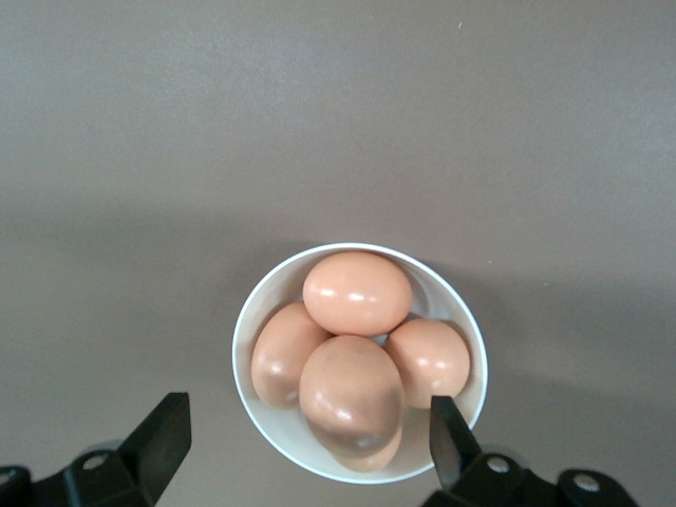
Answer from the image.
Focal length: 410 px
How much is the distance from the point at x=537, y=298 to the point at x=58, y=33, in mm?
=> 309
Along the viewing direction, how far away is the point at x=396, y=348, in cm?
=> 19.0
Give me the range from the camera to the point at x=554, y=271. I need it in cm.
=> 21.2
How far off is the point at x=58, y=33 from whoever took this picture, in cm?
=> 23.6
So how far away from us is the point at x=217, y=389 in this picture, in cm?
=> 25.9
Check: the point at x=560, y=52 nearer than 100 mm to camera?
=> No.
